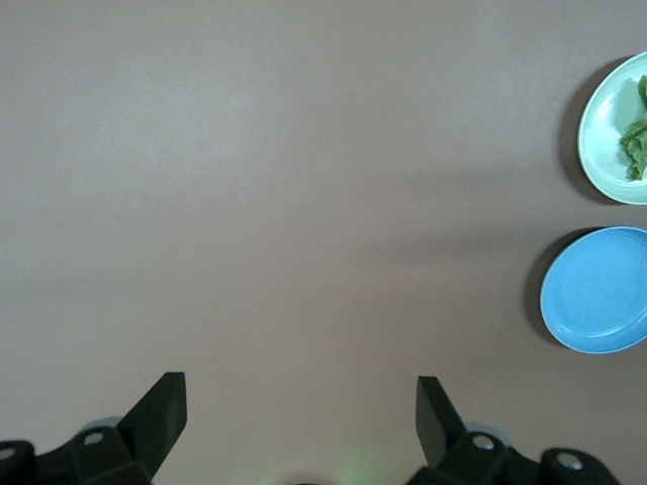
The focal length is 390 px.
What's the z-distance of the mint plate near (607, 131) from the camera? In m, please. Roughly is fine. 0.52 metres
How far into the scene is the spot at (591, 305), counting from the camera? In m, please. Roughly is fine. 0.59 metres
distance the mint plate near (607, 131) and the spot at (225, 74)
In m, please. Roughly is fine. 0.52 metres
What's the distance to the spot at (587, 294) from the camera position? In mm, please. 585 millimetres
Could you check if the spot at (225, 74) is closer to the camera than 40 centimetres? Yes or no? no
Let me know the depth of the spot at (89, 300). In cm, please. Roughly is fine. 60 centimetres
